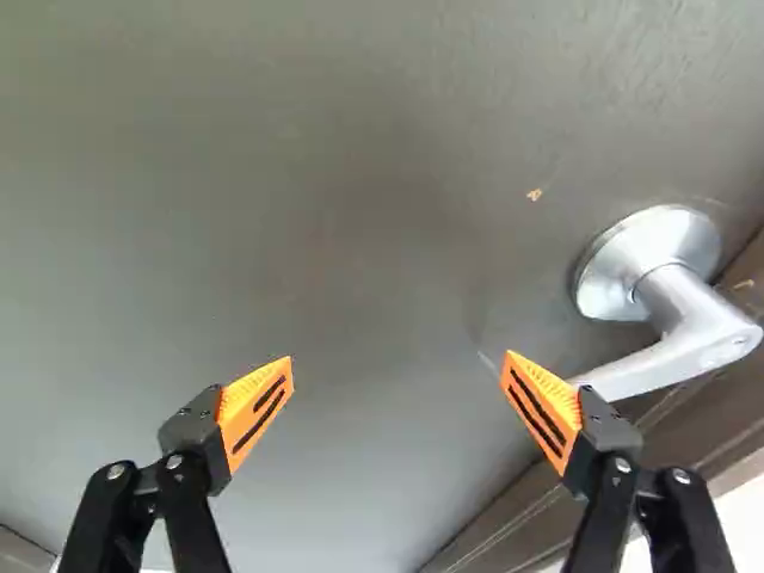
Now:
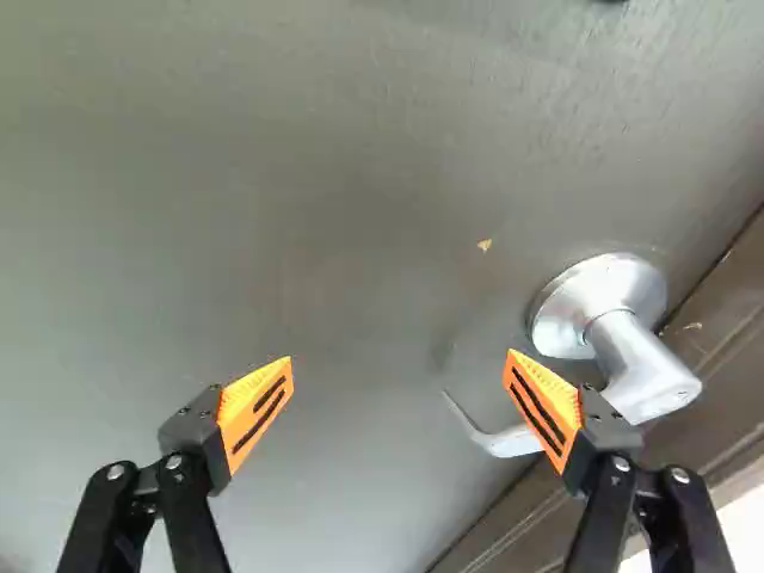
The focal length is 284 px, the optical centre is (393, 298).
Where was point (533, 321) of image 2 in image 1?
[578, 281]
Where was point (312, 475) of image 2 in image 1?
[342, 441]
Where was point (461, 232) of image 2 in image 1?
[509, 182]
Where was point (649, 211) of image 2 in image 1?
[707, 161]
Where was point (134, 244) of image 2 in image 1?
[179, 196]
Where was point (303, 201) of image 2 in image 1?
[349, 148]
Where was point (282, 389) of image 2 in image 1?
moved
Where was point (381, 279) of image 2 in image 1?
[423, 235]
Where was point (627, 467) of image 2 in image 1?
on the gripper
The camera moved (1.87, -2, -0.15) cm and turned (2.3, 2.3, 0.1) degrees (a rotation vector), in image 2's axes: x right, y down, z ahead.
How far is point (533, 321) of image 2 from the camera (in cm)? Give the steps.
Same point in image 1: (578, 281)
Lens distortion: small
Corrected for the turn = (578, 281) rotated by (-2.3, -2.3, -0.1) degrees = (562, 292)
Parallax in x = 562 - 533 = 29 px
Pixels from centre = 562 - 393 = 169 px
Depth = (focal length * move right - pixels from centre * move ahead) / parallax = (284 * 1.87 - 169 * (-0.15)) / 29 = (531.08 - (-25.35)) / 29 = 556.43 / 29 = 19.2 cm
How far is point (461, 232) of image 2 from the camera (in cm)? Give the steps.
Same point in image 1: (509, 182)
Lens distortion: small
Corrected for the turn = (509, 182) rotated by (-2.3, -2.3, -0.1) degrees = (494, 197)
Parallax in y = 197 - 232 = -35 px
Pixels from centre = 197 - 298 = -101 px
Depth = (focal length * move down - pixels from centre * move ahead) / parallax = (284 * (-2) - (-101) * (-0.15)) / (-35) = (-568 - 15.15) / (-35) = -583.15 / (-35) = 16.7 cm
